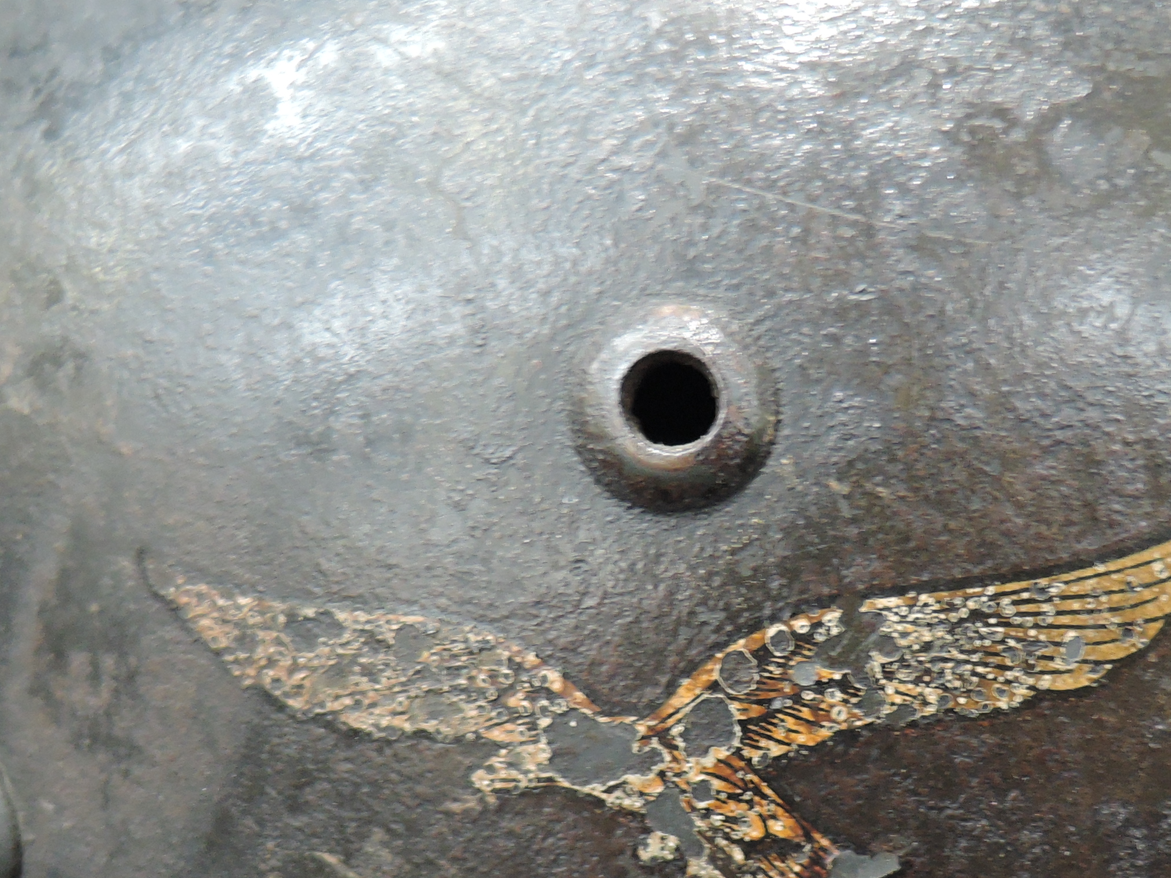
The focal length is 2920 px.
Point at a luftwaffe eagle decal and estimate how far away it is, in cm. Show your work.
Location: (706, 721)
Edges: (251, 684), (1160, 628)
Span in the image = √((1160 - 251)² + (684 - 628)²) = 911 px
True span ≈ 5.3 cm
Depth = focal length × true span / span in the image = 2920 × 5.3 / 911 = 17.0 cm
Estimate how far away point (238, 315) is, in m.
0.175
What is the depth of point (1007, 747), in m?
0.168
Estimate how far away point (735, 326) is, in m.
0.168
